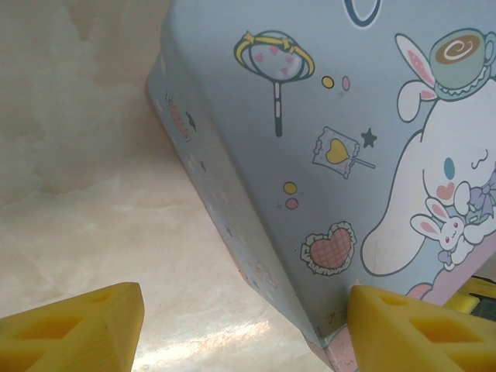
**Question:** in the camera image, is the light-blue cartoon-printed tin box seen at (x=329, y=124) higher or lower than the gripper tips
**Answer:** higher

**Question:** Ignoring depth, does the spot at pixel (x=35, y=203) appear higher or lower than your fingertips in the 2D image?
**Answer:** higher

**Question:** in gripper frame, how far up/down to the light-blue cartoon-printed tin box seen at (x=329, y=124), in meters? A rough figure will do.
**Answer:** up by 0.05 m

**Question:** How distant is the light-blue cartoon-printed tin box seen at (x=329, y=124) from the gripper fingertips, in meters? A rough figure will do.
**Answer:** 0.06 m

